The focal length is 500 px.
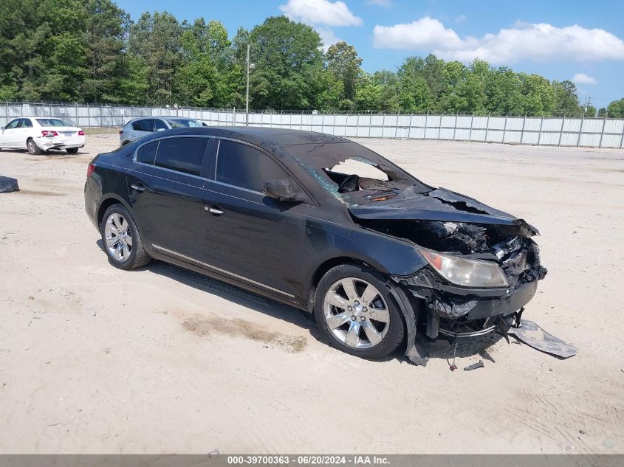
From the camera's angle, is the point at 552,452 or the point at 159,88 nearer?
the point at 552,452

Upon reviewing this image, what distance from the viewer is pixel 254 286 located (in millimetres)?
4469

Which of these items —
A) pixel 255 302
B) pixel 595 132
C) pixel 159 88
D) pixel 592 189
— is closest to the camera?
pixel 255 302

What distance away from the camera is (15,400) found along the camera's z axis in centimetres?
323

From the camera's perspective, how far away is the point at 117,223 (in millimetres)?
5676

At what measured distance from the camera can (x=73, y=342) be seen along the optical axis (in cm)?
402

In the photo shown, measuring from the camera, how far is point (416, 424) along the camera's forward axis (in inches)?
124

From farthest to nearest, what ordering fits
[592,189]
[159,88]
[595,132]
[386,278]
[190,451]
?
[159,88], [595,132], [592,189], [386,278], [190,451]

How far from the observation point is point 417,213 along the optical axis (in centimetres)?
381

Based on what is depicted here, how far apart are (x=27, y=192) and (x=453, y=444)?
35.4ft

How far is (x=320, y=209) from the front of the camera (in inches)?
159

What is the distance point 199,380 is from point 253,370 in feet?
1.33

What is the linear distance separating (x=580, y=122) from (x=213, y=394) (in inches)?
1746

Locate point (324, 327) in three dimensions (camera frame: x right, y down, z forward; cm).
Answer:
(10, 77, 404)

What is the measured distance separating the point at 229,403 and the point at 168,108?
55386mm

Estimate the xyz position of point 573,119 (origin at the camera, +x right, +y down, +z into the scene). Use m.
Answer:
(21.23, -9.30, 40.25)

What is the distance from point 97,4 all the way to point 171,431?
71.3m

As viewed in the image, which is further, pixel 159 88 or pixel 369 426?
pixel 159 88

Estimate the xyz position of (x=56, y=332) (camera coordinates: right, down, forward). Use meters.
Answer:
(-2.16, 0.84, 4.19)

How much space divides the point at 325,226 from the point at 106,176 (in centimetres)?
311

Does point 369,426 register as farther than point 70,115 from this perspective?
No

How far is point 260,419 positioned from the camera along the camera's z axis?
3.16 meters

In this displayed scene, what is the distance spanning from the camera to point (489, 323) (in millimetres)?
3854
